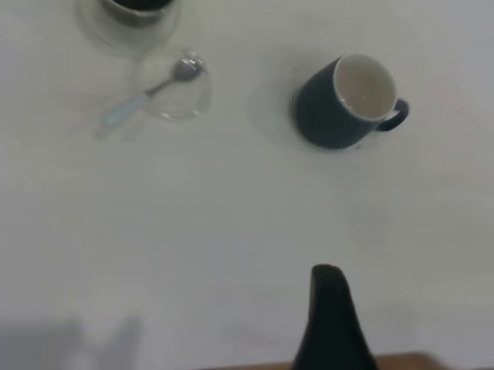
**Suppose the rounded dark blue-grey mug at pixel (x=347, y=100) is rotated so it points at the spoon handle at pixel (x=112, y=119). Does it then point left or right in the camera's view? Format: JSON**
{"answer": "left"}

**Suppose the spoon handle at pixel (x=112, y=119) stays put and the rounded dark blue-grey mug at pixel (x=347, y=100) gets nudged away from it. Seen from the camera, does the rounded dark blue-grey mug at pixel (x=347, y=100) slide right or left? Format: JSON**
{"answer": "right"}

